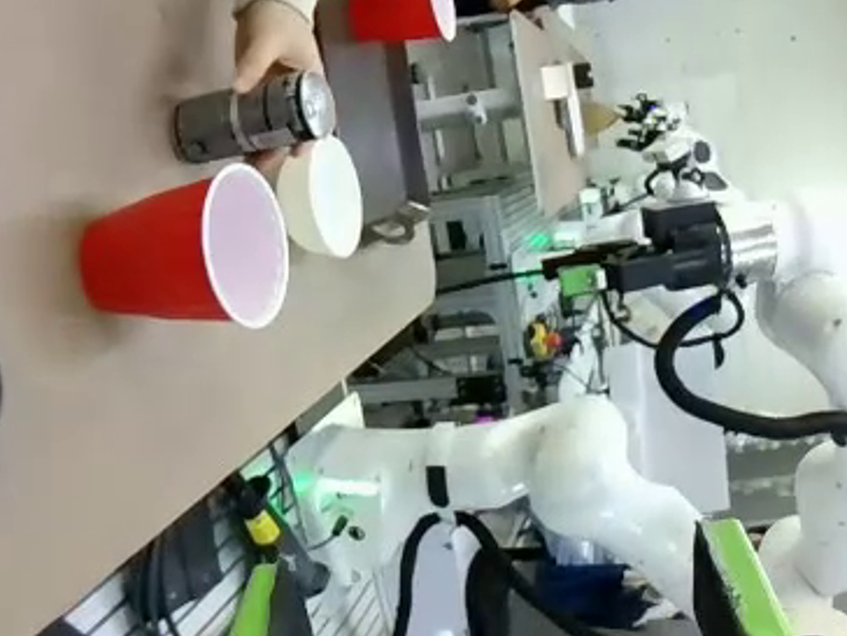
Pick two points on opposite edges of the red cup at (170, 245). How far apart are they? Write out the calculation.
Actual span ≈ 13.4 cm
Edge pixels: (80, 245), (287, 245)
Span in the image = 287 - 80 = 207 px
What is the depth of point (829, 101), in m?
4.78
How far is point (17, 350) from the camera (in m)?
0.45
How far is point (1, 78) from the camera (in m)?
0.45
